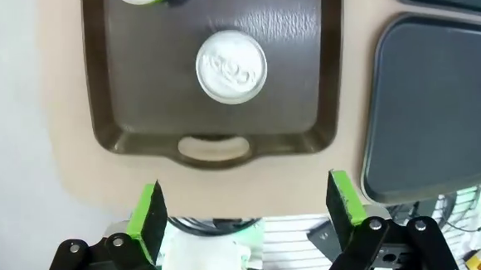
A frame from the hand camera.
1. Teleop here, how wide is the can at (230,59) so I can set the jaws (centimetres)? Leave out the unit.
5.1
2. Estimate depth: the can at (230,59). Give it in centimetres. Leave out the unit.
21.6
